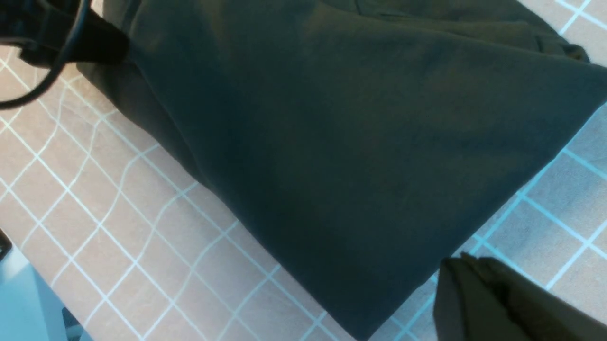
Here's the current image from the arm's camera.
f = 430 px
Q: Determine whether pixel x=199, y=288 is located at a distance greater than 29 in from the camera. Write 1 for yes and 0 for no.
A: 0
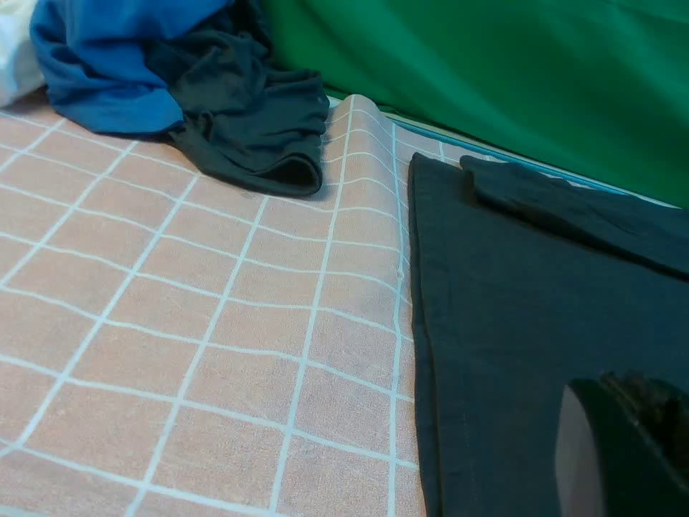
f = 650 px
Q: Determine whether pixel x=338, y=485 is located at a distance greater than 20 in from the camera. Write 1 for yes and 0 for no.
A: 0
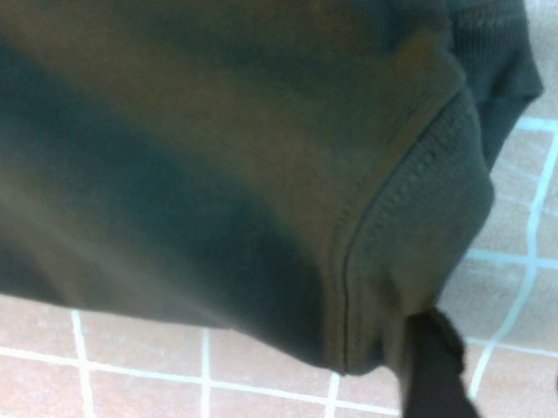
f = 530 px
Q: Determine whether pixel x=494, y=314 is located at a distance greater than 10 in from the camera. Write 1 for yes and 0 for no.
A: 0
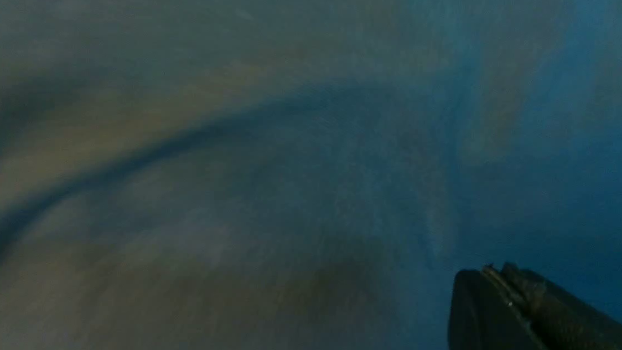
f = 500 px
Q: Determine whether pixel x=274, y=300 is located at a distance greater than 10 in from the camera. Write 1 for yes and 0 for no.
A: 0
